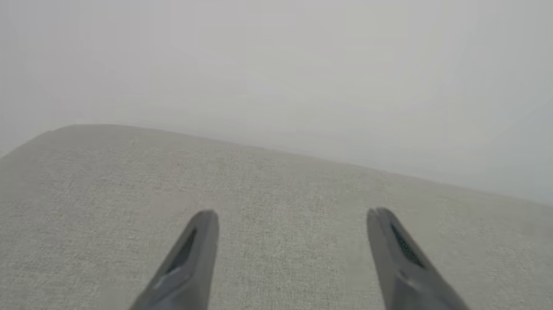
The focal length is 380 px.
Input: Along the viewing direction, how far away is pixel (x=395, y=88)? Measure in inches.
Output: 23.8
Input: Along the viewing direction, how far away is pixel (x=402, y=24)? Measure in inches.
Output: 21.8
Input: Guess how far pixel (x=36, y=124) is from the lens. Measure in inches.
Output: 25.4
Input: From this vantage point, how far off is pixel (x=525, y=146)? Measure in inches.
Output: 25.6
Input: Who is nearer to the camera, pixel (x=287, y=296) or pixel (x=125, y=227)?
Output: pixel (x=287, y=296)
